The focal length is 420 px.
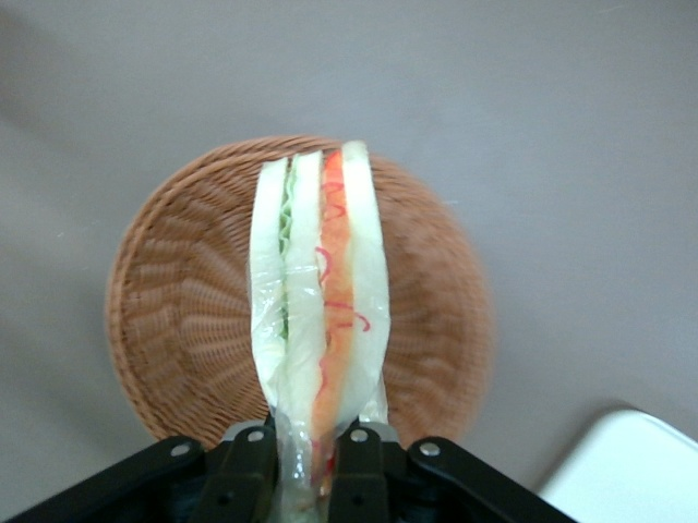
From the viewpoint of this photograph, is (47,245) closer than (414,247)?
No

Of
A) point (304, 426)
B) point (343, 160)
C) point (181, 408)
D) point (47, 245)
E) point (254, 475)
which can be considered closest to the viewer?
point (254, 475)

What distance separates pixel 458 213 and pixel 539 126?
91mm

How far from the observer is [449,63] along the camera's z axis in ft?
1.080

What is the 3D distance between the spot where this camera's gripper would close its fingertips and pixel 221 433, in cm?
24.3

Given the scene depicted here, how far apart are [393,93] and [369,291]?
248 mm

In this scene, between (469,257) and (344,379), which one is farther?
(469,257)

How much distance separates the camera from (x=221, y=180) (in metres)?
0.313

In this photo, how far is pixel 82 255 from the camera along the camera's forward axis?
1.245 feet

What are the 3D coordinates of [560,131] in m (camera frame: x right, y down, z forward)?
(0.163, -0.107, 0.331)

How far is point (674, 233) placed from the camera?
1.104ft

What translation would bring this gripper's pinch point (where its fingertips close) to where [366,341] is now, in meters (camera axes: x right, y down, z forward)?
(0.017, -0.029, -0.031)

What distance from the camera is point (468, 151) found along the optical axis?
339 millimetres

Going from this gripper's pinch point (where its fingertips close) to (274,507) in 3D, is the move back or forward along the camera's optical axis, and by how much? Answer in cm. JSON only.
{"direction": "back", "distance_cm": 5.1}

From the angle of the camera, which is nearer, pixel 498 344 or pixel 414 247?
pixel 414 247

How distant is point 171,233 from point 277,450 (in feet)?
0.853

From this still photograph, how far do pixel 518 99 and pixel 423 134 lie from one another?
0.077 meters

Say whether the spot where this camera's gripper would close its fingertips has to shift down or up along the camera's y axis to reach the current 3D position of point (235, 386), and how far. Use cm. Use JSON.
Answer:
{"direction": "down", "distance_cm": 5.3}

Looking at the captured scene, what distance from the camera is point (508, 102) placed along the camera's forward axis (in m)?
0.330

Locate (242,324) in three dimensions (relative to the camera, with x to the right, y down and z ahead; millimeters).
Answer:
(-93, 49, 362)

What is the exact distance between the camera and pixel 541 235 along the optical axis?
0.345 m

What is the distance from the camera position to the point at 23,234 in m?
0.381

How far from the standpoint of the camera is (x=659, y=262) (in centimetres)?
34.1

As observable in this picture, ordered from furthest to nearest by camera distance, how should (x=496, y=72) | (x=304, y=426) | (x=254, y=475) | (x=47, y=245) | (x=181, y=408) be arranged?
1. (x=47, y=245)
2. (x=181, y=408)
3. (x=496, y=72)
4. (x=304, y=426)
5. (x=254, y=475)

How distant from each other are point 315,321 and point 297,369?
0.051 ft

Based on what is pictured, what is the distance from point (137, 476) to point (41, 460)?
0.433 metres

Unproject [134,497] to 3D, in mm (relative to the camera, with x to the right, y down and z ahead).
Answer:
(-48, 51, 93)
